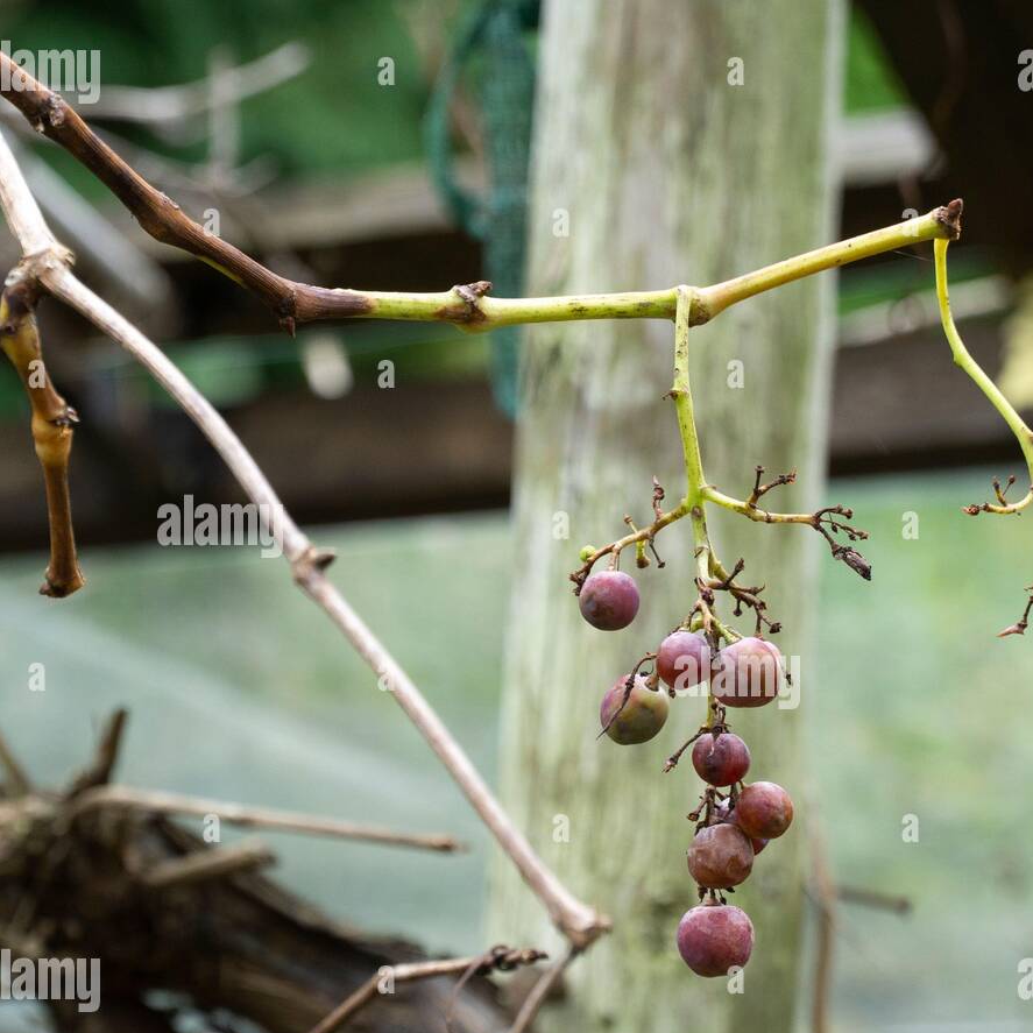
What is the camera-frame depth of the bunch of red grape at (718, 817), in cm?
102.2
